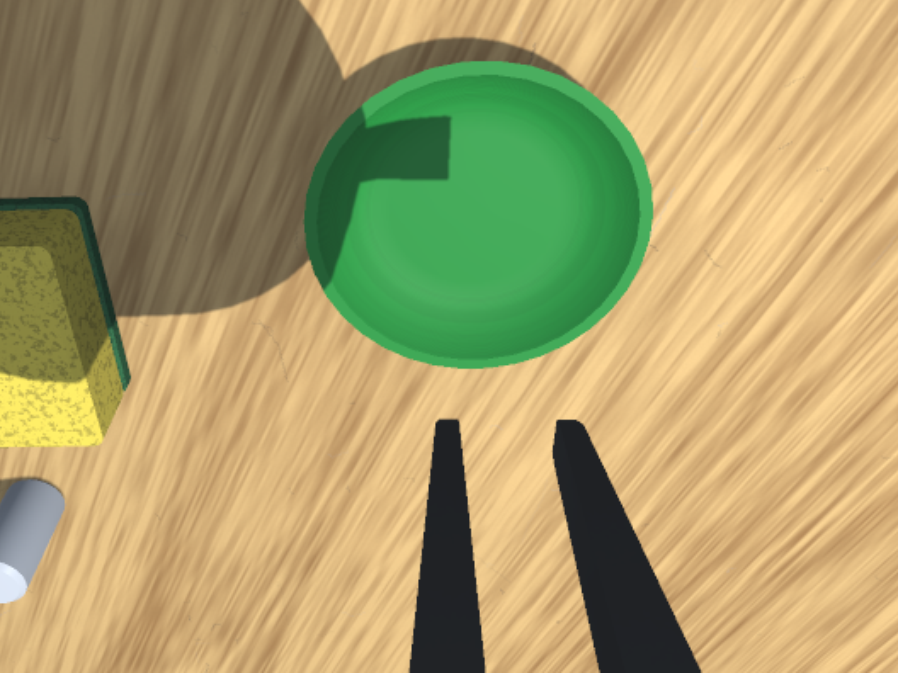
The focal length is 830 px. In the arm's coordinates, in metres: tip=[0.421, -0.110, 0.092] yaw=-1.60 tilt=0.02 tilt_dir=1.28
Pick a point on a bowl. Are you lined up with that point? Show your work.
Bowl: at (478, 214)
Spot straight below the gripper: (468, 174)
Error right in the image: about 0.003 m
Error up in the image: about -0.011 m
Image right, in the arm's axes = (cos(yaw), sin(yaw)) = (cos(-1.60), sin(-1.60)) = (-0.029, -1.000)
Image up, in the arm's axes = (-sin(yaw), cos(yaw)) = (1.000, -0.029)
Move = error right * image right + error up * image up = 0.003 * (-0.029, -1.000) + (-0.011) * (1.000, -0.029) = (-0.011, -0.003) m
Target = tip + move = (0.421, -0.110) + (-0.011, -0.003) = (0.410, -0.113) m
Length of the move = sqrt((-0.011)^2 + (-0.003)^2) = 0.011 m
Lined up (within 0.02 m)? 0.011 < 0.02, so yes
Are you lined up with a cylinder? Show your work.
Cylinder: at (14, 542)
Spot straight below the gripper: (468, 174)
Error right in the image: about -0.126 m
Error up in the image: about -0.108 m
Image right, in the arm's axes = (cos(yaw), sin(yaw)) = (cos(-1.60), sin(-1.60)) = (-0.029, -1.000)
Image up, in the arm's axes = (-sin(yaw), cos(yaw)) = (1.000, -0.029)
Move = error right * image right + error up * image up = -0.126 * (-0.029, -1.000) + (-0.108) * (1.000, -0.029) = (-0.104, 0.129) m
Target = tip + move = (0.421, -0.110) + (-0.104, 0.129) = (0.317, 0.019) m
Length of the move = sqrt((-0.104)^2 + 0.129^2) = 0.166 m
Lined up (within 0.02 m)? 0.166 >= 0.02, so no
